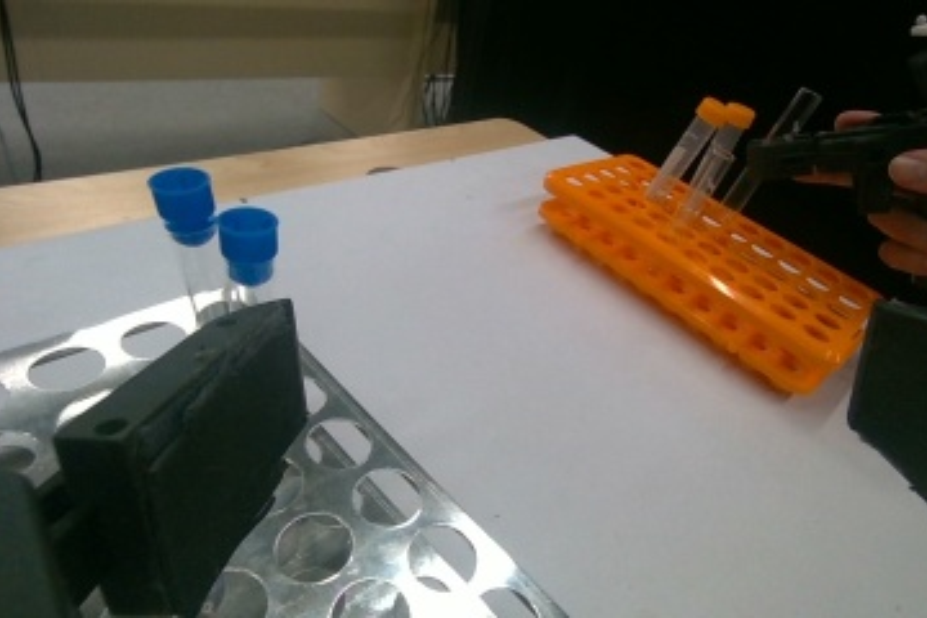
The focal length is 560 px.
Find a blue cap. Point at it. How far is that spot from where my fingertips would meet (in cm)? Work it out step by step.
Where the fingertips would meet: at (566, 319), depth ≈ 11.2 cm
Blue cap: at (245, 222), depth ≈ 16.2 cm
Forward = object depth - fingertip depth = 16.2 - 11.2 = 5.0 cm
Right of the fingertips ≈ -8.9 cm
Down from the fingertips ≈ -2.7 cm
Straight-line distance = √(forward² + right² + down²) = √(5.0² + (-8.9)² + (-2.7)²) = 10.6 cm
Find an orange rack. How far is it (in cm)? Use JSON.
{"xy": [776, 307], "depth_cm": 35.5}
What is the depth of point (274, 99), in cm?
211.9
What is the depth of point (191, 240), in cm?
17.0
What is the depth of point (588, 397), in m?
0.316
